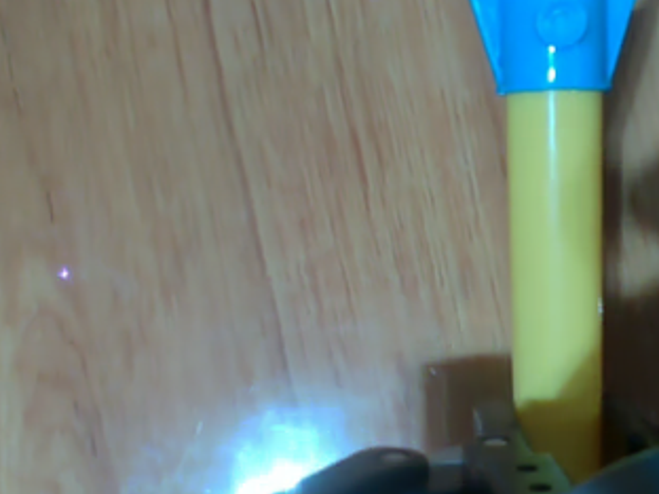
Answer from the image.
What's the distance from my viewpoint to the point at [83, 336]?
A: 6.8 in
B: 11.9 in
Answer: B
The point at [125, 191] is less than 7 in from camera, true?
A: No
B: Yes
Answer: A
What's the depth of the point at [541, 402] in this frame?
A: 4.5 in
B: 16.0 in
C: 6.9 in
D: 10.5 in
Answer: C
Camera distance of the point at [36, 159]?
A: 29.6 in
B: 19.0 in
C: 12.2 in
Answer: C
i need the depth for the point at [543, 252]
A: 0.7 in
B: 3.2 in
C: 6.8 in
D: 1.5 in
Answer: C
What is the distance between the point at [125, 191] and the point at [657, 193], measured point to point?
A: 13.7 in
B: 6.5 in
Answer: B
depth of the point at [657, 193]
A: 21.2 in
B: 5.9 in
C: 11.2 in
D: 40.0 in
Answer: C
